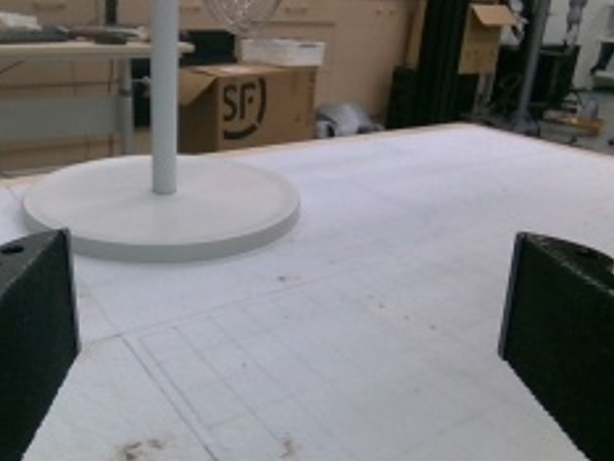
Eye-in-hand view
Question: From this vantage point, how far off is the stand at (164, 201)? Round it.
Answer: 42 centimetres

